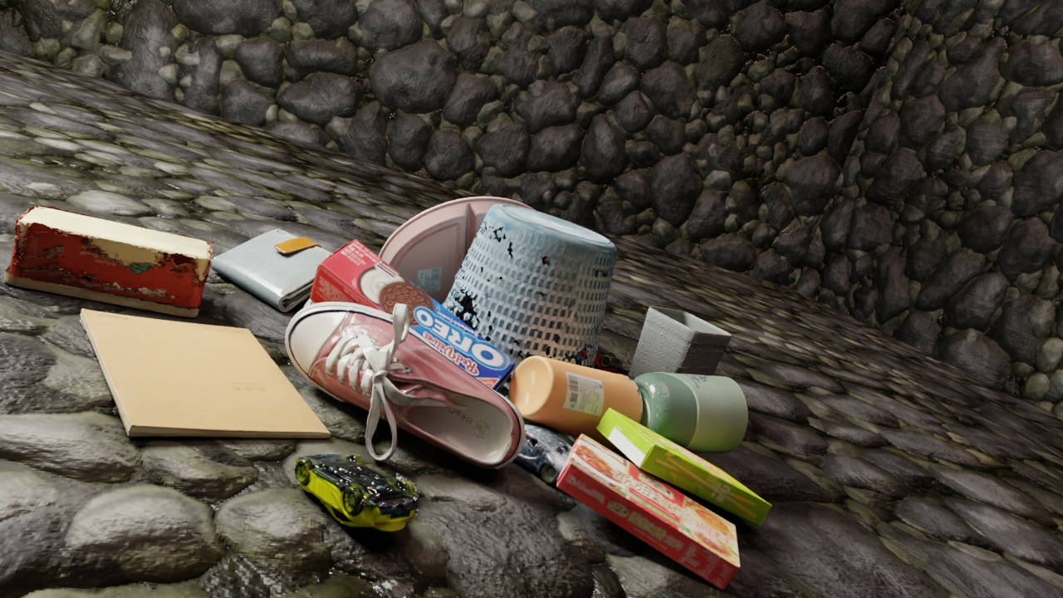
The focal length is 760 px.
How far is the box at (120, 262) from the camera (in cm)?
74.5
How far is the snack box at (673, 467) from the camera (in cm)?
70.5
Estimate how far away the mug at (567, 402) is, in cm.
74.3
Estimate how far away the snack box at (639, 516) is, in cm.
62.1
